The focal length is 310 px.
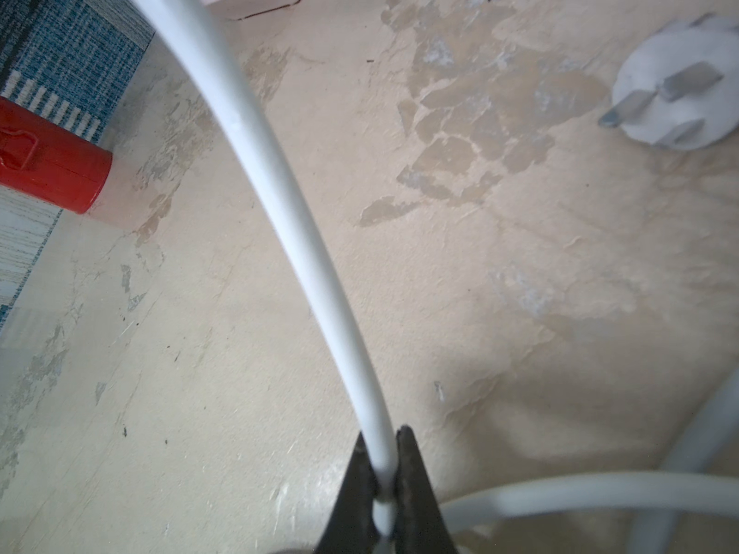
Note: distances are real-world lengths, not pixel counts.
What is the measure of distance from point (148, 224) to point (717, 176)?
39.1 centimetres

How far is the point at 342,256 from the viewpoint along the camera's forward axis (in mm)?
167

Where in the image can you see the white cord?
(284,192)

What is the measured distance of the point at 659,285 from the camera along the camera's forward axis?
0.093m

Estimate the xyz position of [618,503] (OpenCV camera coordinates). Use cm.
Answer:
(6.9, 5.8, 8.3)

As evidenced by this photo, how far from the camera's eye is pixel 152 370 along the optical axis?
0.772 ft

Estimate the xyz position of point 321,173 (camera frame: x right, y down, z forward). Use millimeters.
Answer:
(-29, -60, 195)

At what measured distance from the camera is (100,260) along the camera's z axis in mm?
353

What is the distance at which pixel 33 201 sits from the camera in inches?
20.91

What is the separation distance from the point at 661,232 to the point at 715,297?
22 mm

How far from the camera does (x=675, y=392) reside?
8.5 centimetres

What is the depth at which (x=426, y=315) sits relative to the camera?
5.21 inches

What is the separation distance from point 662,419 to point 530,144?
0.101 metres

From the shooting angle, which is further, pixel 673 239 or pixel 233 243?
pixel 233 243

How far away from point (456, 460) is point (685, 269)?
0.307ft

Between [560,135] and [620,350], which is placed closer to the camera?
[620,350]

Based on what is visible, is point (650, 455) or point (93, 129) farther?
point (93, 129)

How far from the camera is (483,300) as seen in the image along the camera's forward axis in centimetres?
12.1
